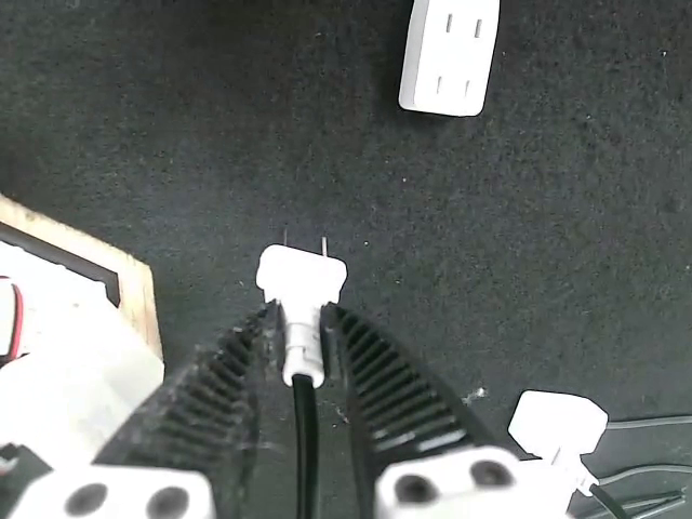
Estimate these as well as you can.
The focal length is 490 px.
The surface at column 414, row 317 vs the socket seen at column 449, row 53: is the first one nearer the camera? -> no
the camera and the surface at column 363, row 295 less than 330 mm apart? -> yes
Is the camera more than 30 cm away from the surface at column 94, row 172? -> no
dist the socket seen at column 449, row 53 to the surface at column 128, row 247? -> 14.4 cm
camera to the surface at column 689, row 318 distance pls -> 29.7 cm
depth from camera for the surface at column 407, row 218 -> 22.4 cm
